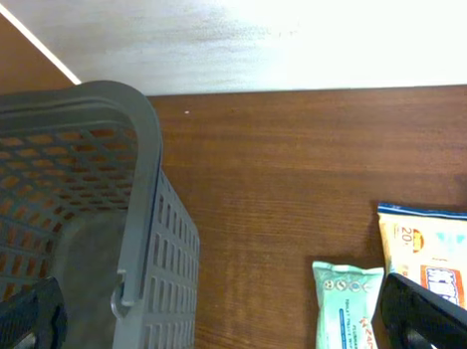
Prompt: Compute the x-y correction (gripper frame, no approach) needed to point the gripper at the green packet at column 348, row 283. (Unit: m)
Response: right 0.153 m; down 0.218 m

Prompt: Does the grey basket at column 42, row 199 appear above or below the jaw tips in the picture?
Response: above

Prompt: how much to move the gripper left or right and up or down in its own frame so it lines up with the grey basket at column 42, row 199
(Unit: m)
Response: left 0.257 m; down 0.152 m

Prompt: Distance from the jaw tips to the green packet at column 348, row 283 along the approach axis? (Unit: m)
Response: 0.230 m

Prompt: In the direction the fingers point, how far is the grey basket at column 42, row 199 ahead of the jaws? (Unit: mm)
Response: 323 mm

